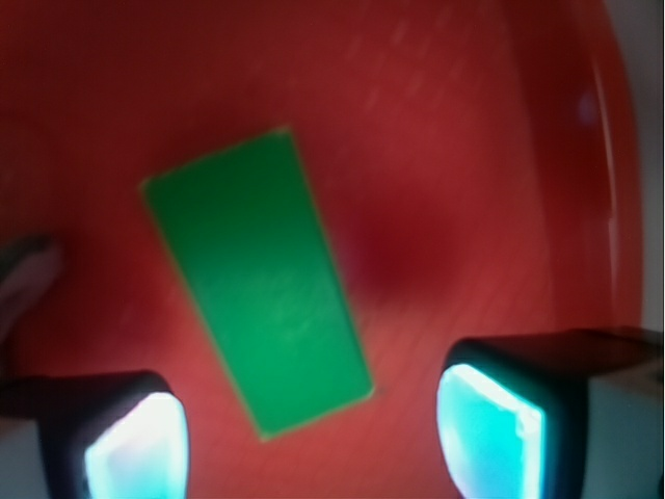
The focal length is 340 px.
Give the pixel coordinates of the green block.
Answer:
<257, 279>
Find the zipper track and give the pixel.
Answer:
not found
